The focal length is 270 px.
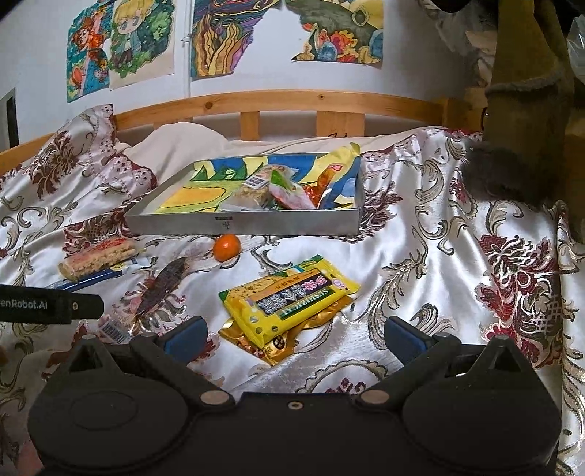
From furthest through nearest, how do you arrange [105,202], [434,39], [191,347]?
1. [434,39]
2. [105,202]
3. [191,347]

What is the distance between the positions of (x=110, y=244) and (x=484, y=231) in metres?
0.473

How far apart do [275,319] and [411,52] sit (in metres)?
0.748

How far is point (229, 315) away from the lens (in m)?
0.225

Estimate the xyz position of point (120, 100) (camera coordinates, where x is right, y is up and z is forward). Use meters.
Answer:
(-0.565, 0.491, 0.644)

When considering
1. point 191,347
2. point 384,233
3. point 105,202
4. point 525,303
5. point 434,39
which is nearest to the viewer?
point 191,347

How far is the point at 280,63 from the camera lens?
59.5cm

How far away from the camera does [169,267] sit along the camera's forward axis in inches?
10.19

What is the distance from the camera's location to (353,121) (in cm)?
60.3

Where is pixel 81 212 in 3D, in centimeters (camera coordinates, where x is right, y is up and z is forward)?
(-36.8, 7.1, 36.1)

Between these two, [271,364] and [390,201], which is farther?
[390,201]

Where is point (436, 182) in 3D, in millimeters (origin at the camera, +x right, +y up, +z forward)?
(210, 106, 360)

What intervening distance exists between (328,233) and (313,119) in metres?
0.432

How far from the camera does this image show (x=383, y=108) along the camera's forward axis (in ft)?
1.892

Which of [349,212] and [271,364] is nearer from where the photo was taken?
[271,364]

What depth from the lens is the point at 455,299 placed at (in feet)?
0.671

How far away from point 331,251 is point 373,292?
0.230 ft

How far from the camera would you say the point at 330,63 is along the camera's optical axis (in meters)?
0.585

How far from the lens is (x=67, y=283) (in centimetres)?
24.1

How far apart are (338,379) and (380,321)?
63 mm

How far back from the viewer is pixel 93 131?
50.3cm

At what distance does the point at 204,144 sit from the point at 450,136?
0.521 metres

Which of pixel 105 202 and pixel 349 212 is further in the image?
pixel 105 202
